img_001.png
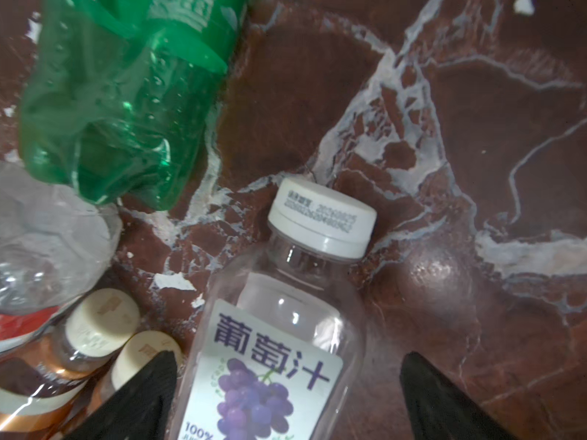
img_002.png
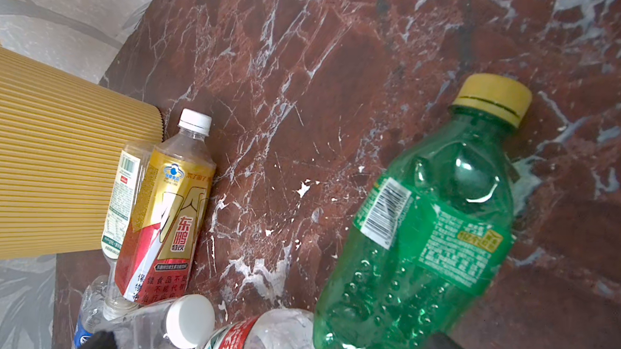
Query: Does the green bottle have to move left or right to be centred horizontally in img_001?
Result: right
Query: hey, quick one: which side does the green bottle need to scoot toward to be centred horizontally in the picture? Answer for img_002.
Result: left
